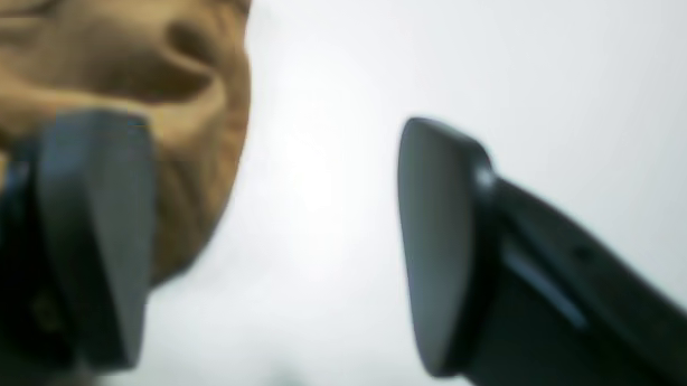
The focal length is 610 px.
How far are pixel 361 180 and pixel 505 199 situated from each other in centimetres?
10.0

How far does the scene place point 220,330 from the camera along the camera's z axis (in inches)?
6.24

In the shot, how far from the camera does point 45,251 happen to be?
0.256 feet

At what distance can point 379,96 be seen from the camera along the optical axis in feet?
0.660

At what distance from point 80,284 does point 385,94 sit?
0.451 feet

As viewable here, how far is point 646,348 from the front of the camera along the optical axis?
0.210ft

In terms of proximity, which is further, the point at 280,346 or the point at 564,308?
the point at 280,346

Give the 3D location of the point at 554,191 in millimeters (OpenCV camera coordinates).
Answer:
(65, 0, 201)

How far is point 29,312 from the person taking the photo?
83 millimetres

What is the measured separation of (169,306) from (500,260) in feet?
0.330

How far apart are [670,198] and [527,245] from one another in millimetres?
151

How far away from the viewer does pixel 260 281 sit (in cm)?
16.7

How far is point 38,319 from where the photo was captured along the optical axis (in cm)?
8.4

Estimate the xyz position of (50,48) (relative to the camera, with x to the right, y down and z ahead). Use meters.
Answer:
(-0.082, -0.040, 0.163)

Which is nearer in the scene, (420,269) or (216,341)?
(420,269)

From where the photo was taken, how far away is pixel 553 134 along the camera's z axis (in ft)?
0.691

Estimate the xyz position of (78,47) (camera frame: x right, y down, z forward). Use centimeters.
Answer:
(-7.2, -4.0, 16.1)

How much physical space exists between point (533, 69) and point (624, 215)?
0.057m

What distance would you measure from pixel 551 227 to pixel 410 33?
14.4cm

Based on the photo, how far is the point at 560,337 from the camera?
75 mm

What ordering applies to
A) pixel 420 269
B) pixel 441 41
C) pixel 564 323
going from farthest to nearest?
1. pixel 441 41
2. pixel 420 269
3. pixel 564 323

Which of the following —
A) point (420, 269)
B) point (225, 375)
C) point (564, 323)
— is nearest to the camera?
point (564, 323)
